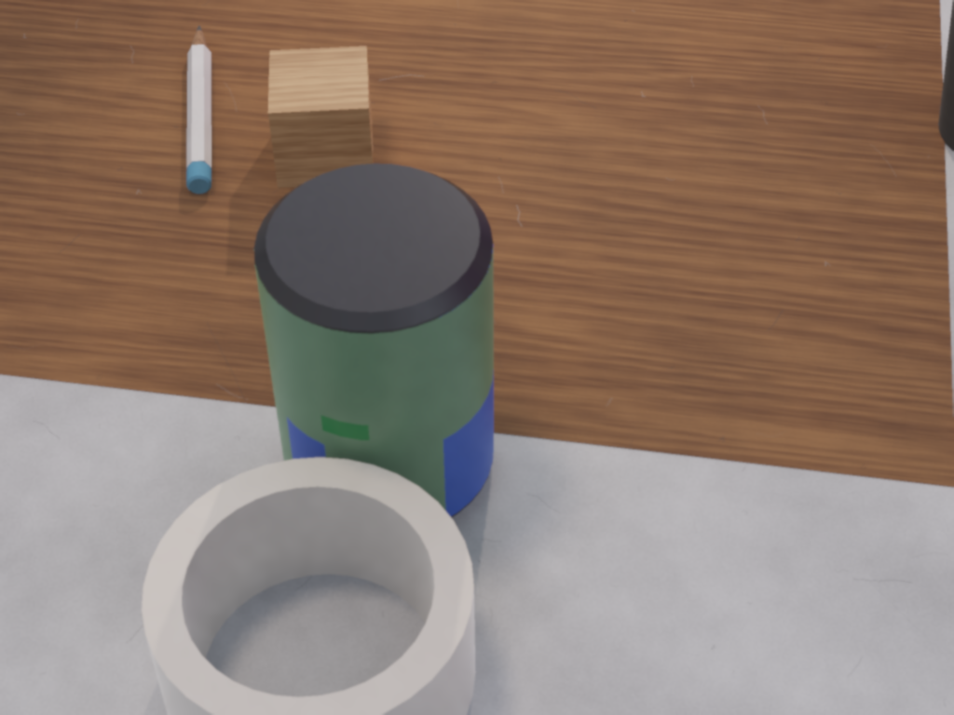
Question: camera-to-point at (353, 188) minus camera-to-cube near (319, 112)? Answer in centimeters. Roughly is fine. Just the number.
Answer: -14

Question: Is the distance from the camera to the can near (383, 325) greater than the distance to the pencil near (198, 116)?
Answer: no

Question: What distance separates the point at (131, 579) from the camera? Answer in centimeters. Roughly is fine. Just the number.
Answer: 58

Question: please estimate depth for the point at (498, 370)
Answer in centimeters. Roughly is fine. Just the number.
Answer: 64

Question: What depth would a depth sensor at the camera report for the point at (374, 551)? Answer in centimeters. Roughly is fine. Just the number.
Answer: 56

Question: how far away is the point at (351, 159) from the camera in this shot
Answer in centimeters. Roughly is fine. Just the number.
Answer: 70

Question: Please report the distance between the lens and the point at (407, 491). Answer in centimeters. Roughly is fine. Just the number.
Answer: 54

